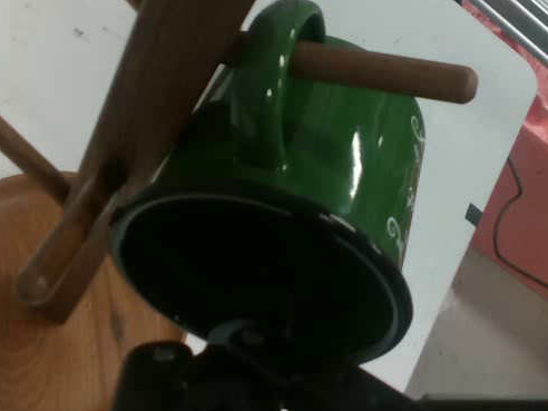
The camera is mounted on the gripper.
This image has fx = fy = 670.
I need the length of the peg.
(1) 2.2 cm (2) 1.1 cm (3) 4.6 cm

3

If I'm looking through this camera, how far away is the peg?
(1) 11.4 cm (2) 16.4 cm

2

